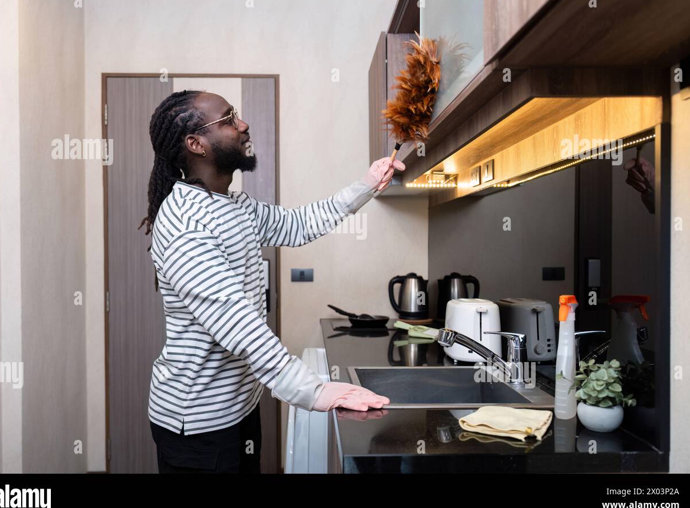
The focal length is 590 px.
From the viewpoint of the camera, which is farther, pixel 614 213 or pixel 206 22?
pixel 206 22

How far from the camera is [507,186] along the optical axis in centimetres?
196

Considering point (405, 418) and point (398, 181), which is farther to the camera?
point (398, 181)

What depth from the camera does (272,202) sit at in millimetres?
2908

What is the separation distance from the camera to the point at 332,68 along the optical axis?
2.93m

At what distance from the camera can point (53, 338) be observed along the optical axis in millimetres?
2482

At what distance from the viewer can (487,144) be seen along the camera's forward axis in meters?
1.57

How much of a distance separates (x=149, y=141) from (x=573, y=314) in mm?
2253

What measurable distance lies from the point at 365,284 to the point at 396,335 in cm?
54

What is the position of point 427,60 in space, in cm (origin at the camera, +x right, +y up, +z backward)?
(21, 48, -147)

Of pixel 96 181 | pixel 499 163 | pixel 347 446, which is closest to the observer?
pixel 347 446

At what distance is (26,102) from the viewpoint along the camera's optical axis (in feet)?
7.34

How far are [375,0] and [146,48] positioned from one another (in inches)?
45.4

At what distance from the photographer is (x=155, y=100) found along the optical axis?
2.86 meters

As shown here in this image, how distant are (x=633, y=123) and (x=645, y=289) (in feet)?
1.04

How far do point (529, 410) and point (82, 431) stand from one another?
7.75 ft

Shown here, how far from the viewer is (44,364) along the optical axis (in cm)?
239

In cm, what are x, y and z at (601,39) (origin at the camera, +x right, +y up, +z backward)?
(38, 32, -88)

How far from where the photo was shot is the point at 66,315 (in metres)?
2.64

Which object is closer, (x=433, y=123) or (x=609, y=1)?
(x=609, y=1)

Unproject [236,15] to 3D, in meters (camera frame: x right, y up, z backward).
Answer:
(-0.53, 1.17, -2.90)

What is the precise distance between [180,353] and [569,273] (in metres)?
0.99

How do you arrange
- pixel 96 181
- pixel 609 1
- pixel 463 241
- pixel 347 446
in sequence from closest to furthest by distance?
pixel 609 1
pixel 347 446
pixel 463 241
pixel 96 181
